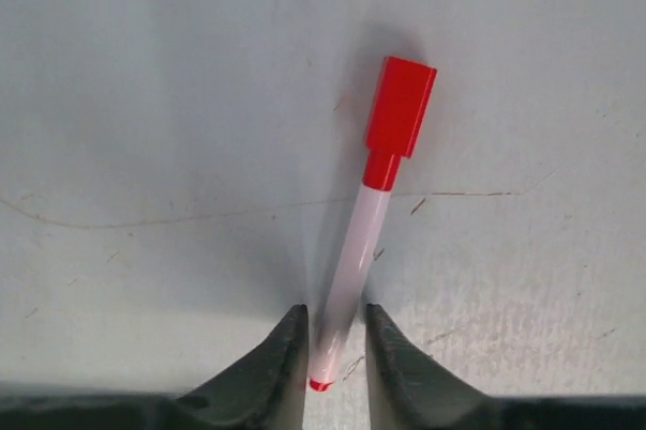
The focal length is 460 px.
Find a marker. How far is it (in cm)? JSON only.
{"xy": [406, 77], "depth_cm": 11.9}
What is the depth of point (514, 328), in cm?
15.7
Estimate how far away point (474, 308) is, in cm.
15.3
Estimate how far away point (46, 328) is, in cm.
14.9
